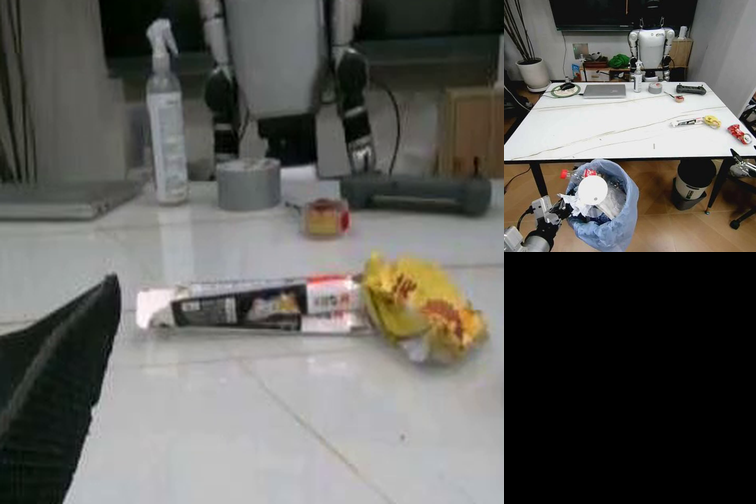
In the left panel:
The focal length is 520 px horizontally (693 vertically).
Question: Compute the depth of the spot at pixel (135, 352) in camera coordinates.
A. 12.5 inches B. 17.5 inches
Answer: B. 17.5 inches

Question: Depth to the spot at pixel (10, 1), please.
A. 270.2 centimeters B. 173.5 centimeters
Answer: A. 270.2 centimeters

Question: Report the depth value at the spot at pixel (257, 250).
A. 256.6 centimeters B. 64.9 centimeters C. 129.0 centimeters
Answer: B. 64.9 centimeters

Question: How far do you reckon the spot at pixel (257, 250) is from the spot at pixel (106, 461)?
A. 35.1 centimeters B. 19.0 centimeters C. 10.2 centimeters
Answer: A. 35.1 centimeters

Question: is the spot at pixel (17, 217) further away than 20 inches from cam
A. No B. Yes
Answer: B. Yes

